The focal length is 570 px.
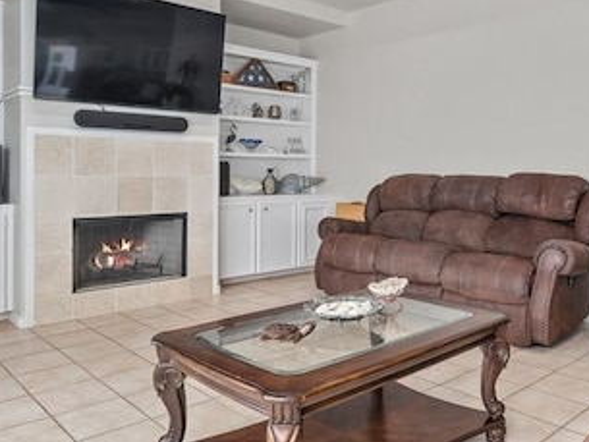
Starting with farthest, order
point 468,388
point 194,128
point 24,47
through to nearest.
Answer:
point 194,128, point 24,47, point 468,388

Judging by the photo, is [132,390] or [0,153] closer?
[132,390]

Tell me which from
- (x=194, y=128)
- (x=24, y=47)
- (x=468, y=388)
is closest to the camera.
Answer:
(x=468, y=388)

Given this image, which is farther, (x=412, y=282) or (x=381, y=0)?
(x=381, y=0)

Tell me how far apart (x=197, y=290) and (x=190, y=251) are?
0.33 metres

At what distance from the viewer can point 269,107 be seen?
597 centimetres

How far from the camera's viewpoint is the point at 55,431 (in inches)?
98.9

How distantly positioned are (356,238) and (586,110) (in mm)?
1954

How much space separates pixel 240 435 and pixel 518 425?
1194 mm

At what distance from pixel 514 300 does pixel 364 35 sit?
3.27 meters

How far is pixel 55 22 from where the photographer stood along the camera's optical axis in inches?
150

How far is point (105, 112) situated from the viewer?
4.19 m

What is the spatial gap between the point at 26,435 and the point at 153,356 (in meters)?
0.96

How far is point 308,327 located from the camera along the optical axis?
2.18m

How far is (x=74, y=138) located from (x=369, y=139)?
274cm

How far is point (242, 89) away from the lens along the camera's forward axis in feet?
17.9

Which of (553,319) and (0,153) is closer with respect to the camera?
(553,319)

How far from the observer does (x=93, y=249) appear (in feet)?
14.4

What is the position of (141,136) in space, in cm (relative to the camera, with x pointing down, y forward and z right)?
(-67, 441, -116)

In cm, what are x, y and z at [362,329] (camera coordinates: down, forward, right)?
(41, 221, 27)

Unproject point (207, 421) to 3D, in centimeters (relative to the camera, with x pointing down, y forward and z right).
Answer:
(86, 258, -37)

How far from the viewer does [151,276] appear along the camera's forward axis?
4.68 metres

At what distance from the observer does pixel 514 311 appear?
344 cm
